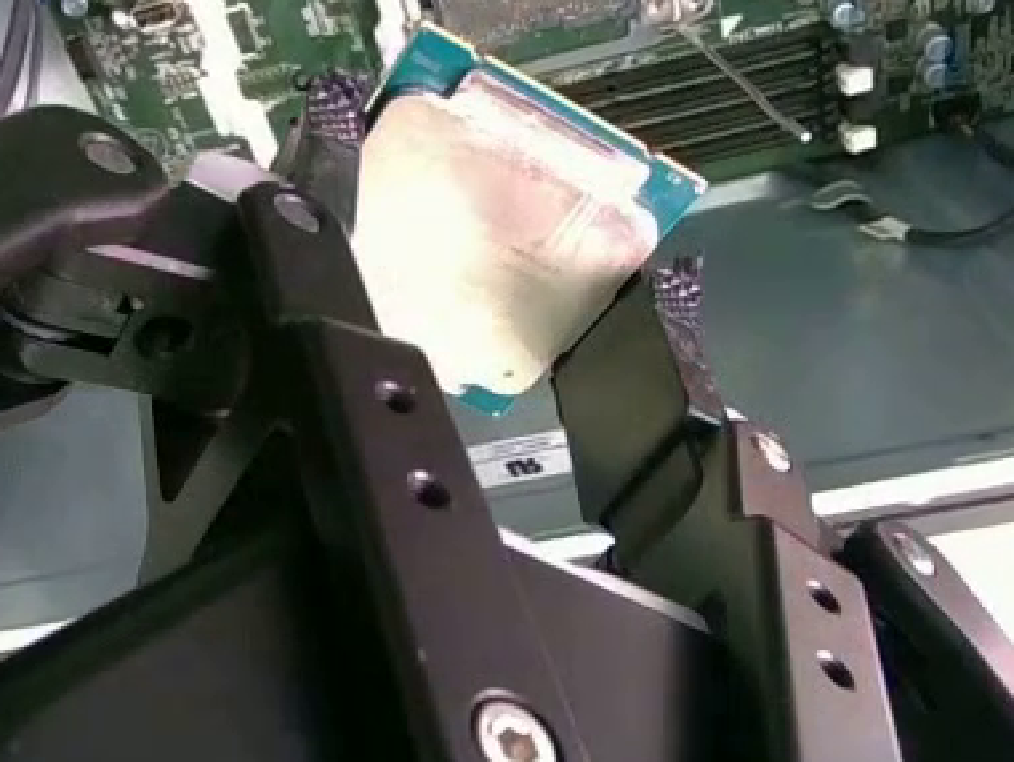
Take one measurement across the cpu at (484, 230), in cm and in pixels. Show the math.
Real size ≈ 4.1 cm
Edge pixels: (359, 156), (609, 305)
Size in pixels = √((609 - 359)² + (305 - 156)²) = 291 px
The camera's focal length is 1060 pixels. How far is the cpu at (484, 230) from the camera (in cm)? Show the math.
Distance from the camera = focal length · real size / size in pixels = 1060 · 4.1 / 291 = 14.9 cm
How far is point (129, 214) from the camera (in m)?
0.100
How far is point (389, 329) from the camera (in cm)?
15.4
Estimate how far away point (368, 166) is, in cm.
13.8
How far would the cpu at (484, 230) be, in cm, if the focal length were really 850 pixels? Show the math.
Distance from the camera = focal length · real size / size in pixels = 850 · 4.1 / 291 = 12.0 cm
